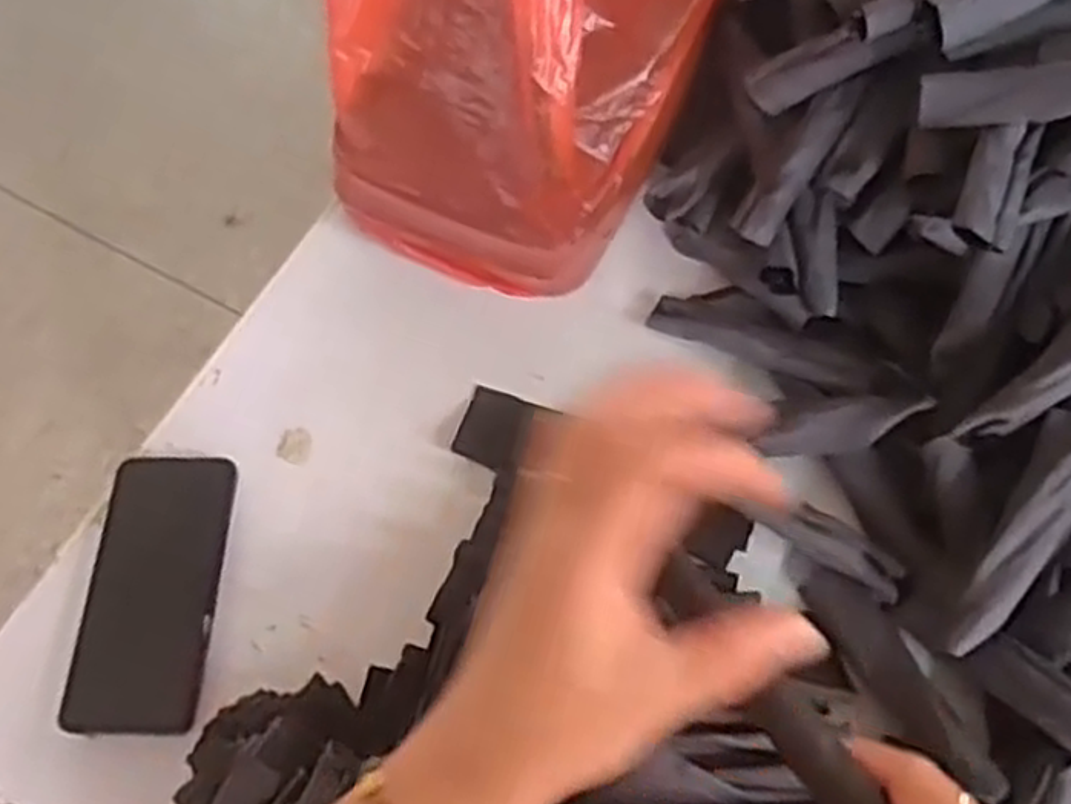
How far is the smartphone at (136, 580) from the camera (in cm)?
65.6
